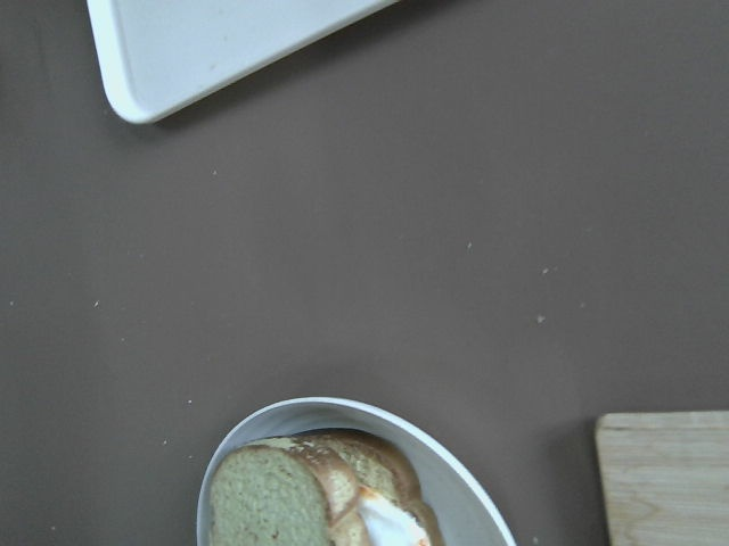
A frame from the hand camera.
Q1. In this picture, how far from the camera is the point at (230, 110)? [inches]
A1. 12.4

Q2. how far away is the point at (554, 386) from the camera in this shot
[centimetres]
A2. 24.2

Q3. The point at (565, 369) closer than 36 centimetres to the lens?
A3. yes

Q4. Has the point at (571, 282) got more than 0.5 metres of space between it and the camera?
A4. no

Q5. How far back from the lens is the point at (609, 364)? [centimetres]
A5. 23.0

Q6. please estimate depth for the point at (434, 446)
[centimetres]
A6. 24.2

